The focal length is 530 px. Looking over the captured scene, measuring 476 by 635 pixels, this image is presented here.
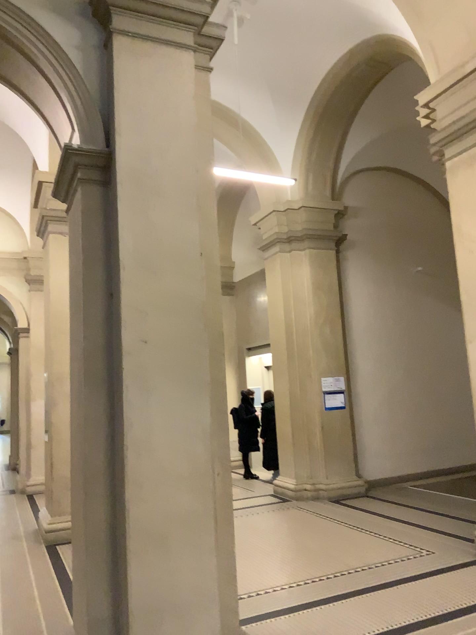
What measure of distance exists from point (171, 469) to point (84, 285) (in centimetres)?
123

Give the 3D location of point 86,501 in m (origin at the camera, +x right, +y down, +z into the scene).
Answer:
(-0.86, 1.08, 3.00)

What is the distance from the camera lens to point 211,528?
10.1 feet

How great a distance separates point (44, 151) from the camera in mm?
3834

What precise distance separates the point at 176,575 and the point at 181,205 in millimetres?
2147

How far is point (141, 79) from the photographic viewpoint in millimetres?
3285

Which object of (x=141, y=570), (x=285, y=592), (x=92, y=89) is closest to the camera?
(x=141, y=570)

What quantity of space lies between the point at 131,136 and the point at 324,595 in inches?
146

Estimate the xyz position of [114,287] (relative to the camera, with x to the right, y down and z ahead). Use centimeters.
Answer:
(-72, -13, 309)

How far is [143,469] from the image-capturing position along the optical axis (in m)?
2.93

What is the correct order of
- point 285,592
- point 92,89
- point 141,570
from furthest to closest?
point 285,592 → point 92,89 → point 141,570

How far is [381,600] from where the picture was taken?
4.05 m

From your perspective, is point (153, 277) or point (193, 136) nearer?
point (153, 277)

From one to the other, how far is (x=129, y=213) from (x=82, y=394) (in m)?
1.12

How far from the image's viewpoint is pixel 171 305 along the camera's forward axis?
3.14 m

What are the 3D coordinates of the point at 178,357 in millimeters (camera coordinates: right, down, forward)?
(-346, 276, 3121)

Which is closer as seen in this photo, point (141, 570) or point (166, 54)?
point (141, 570)

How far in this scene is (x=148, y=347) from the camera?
3041 mm

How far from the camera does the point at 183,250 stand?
10.7 ft

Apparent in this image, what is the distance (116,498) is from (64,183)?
6.59 feet

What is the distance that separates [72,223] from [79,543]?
6.45 ft

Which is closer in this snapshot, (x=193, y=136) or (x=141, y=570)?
(x=141, y=570)

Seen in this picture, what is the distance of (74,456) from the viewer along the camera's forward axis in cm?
308
